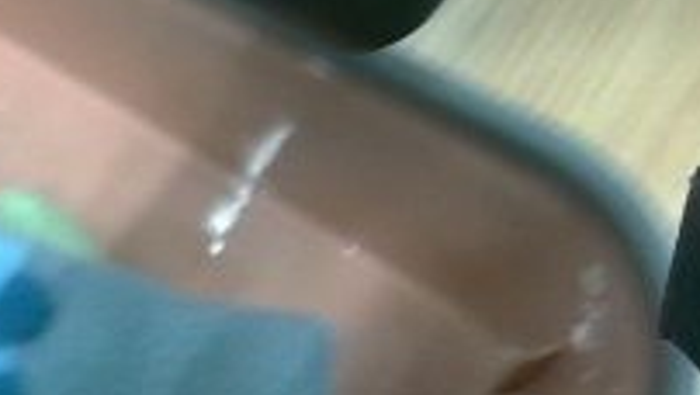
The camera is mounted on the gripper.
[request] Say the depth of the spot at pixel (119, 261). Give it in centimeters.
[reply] It's 21.2 cm away.
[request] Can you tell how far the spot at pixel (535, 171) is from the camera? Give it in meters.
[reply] The depth is 0.131 m.
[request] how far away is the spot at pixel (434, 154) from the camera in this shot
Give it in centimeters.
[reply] 14.8 cm from the camera.
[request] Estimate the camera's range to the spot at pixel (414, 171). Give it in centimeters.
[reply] 15.8 cm, roughly.
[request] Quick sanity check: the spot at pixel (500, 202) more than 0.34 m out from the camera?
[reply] Nope
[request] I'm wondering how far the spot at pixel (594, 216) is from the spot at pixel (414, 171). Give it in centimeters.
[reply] About 4.2 cm.
